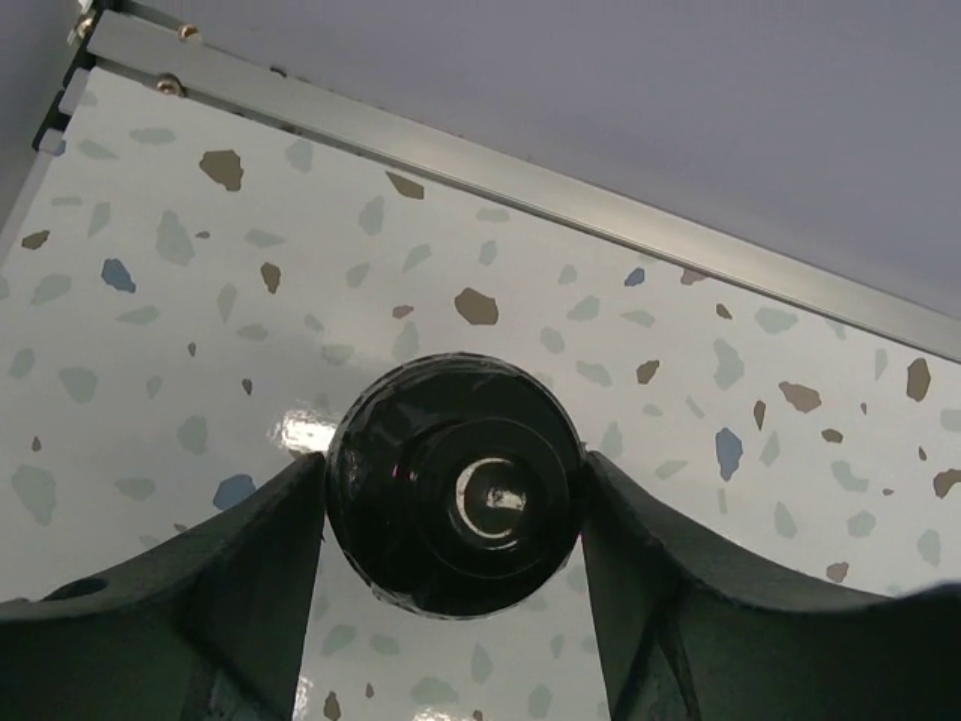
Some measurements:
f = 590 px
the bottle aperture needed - 5.6 centimetres
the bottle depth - 11.4 centimetres
